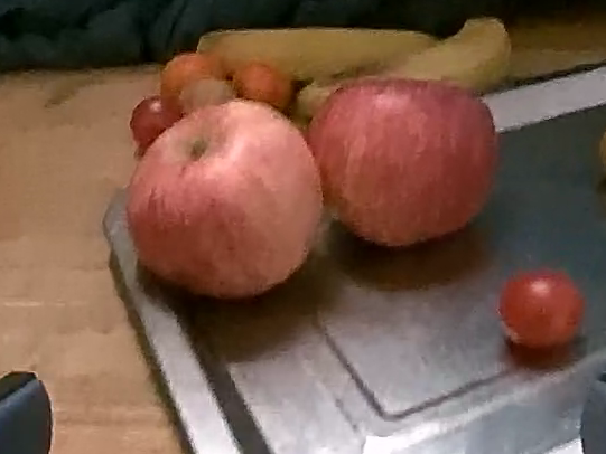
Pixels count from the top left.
Would turning the camera left reduce the error in centring the cherry tomato at (540, 305)?
Answer:
No.
If you guide a person facing the camera toward the cherry tomato at (540, 305) by clock directions, with 12 straight ahead, is it closer to 3 o'clock or 9 o'clock?
Answer:
9 o'clock.
